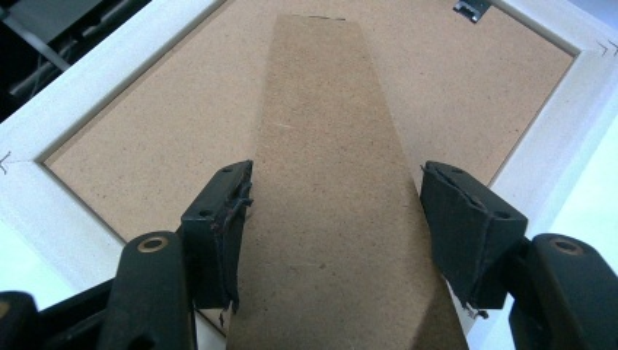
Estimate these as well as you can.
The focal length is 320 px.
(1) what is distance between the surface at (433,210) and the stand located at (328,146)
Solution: 37 millimetres
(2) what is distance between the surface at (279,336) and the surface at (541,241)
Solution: 60 millimetres
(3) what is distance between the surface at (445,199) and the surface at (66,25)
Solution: 1728 millimetres
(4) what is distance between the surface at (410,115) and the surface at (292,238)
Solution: 94 millimetres
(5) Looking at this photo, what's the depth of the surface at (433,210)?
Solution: 85 millimetres
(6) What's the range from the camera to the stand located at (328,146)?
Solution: 101 millimetres
